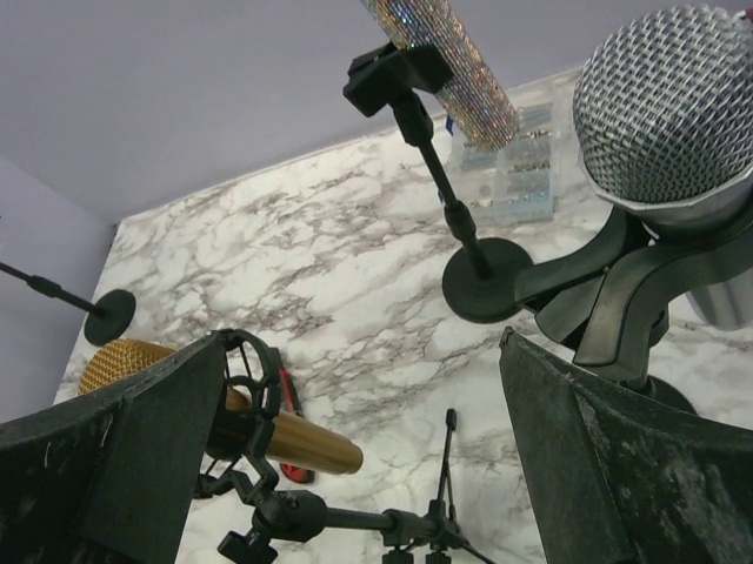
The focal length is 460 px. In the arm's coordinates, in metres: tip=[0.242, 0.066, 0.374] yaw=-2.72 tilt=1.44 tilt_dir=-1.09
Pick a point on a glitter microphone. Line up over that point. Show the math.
Glitter microphone: pixel (474, 99)
Going straight down, the gripper lands at: (533, 492)
Offset right in the image ≈ 0.042 m (measured in the arm's xy plane; from this camera angle, the point appears left of the landing spot)
Offset up in the image ≈ 0.203 m
Image right, in the arm's axes = (cos(yaw), sin(yaw)) = (cos(-2.72), sin(-2.72)) = (-0.912, -0.409)
Image up, in the arm's axes = (-sin(yaw), cos(yaw)) = (0.409, -0.912)
Move = offset right × image right + offset up × image up = 0.042 × (-0.912, -0.409) + 0.203 × (0.409, -0.912) = (0.045, -0.202) m
Target = tip + move = (0.242, 0.066) + (0.045, -0.202) = (0.287, -0.136) m
Length of the move = √(0.045² + (-0.202)²) = 0.207 m
Lined up before the move (within 0.02 m)? 0.207 ≥ 0.02, so no
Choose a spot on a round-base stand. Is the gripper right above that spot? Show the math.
Round-base stand: pixel (477, 300)
Going straight down, the gripper lands at: (533, 492)
Offset right in the image ≈ -0.024 m
Offset up in the image ≈ 0.204 m
Image right, in the arm's axes = (cos(yaw), sin(yaw)) = (cos(-2.72), sin(-2.72)) = (-0.912, -0.409)
Image up, in the arm's axes = (-sin(yaw), cos(yaw)) = (0.409, -0.912)
Move = offset right × image right + offset up × image up = -0.024 × (-0.912, -0.409) + 0.204 × (0.409, -0.912) = (0.105, -0.176) m
Target = tip + move = (0.242, 0.066) + (0.105, -0.176) = (0.347, -0.110) m
Length of the move = √(0.105² + (-0.176)²) = 0.205 m
Lined up (within 0.02 m)? 0.205 ≥ 0.02, so no
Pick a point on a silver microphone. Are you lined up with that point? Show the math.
Silver microphone: pixel (662, 100)
Going straight down, the gripper lands at: (533, 492)
Offset right in the image ≈ 0.095 m
Offset up in the image ≈ 0.031 m
Image right, in the arm's axes = (cos(yaw), sin(yaw)) = (cos(-2.72), sin(-2.72)) = (-0.912, -0.409)
Image up, in the arm's axes = (-sin(yaw), cos(yaw)) = (0.409, -0.912)
Move = offset right × image right + offset up × image up = 0.095 × (-0.912, -0.409) + 0.031 × (0.409, -0.912) = (-0.074, -0.067) m
Target = tip + move = (0.242, 0.066) + (-0.074, -0.067) = (0.168, -0.001) m
Length of the move = √((-0.074)² + (-0.067)²) = 0.100 m
Lined up (within 0.02 m)? 0.100 ≥ 0.02, so no
